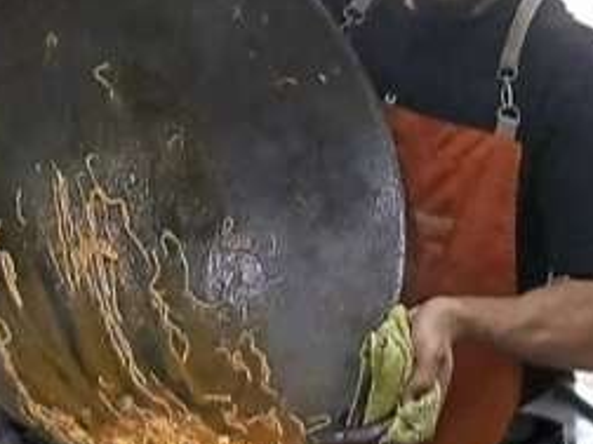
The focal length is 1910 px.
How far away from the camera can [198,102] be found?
7.23ft

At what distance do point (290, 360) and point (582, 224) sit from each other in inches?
22.2

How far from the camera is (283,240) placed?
2.18 metres

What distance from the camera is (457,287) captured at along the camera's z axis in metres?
2.52

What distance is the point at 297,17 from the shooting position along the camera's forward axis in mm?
2192

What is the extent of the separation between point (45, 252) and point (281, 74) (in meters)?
0.34

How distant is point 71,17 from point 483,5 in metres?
0.65

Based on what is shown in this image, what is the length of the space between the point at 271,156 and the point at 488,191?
1.41 feet

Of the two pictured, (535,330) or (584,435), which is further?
(584,435)

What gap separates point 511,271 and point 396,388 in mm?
571

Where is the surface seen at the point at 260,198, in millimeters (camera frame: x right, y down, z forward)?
(-42, -27, 2196)

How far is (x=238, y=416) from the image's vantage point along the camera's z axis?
81.4 inches

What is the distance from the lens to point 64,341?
2.10m

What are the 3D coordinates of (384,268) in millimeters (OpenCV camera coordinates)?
(100, 53, 2185)

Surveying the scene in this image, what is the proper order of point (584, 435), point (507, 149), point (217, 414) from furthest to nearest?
1. point (584, 435)
2. point (507, 149)
3. point (217, 414)

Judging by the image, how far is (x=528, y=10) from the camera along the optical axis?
8.48 feet

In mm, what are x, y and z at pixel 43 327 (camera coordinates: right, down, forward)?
(-280, 117, 2105)

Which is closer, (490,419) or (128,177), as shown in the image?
(128,177)

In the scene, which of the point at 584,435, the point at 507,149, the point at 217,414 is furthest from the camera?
the point at 584,435

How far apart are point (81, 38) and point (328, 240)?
0.36 metres

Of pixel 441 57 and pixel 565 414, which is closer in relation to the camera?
pixel 441 57

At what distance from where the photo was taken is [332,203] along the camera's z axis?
7.20ft

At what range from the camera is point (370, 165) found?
2.23 meters
